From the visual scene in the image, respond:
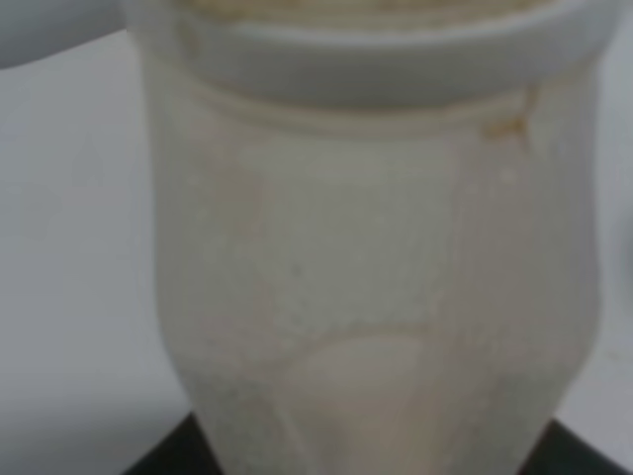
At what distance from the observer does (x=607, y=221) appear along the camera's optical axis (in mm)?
183

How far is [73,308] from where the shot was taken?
0.513 feet

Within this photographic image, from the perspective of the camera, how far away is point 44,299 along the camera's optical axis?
0.158m

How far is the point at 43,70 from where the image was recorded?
0.243 m

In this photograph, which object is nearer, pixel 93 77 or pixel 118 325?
pixel 118 325

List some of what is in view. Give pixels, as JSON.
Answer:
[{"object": "clear bottle", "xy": [376, 278]}]

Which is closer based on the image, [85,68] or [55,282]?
[55,282]

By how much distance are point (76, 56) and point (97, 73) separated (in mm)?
17

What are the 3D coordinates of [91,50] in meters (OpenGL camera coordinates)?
(-0.094, 0.077, -0.255)

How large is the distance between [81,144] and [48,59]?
0.066 m

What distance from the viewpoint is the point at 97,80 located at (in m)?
0.239

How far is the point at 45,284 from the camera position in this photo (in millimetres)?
161

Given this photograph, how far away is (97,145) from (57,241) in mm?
47

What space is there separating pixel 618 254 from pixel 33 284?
0.162 metres

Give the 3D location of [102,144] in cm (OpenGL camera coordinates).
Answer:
(-7.3, 3.1, -20.8)

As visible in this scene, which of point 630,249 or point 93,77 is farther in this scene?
point 93,77

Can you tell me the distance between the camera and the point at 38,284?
0.161 m

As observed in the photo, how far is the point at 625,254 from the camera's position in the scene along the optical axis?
17.2cm
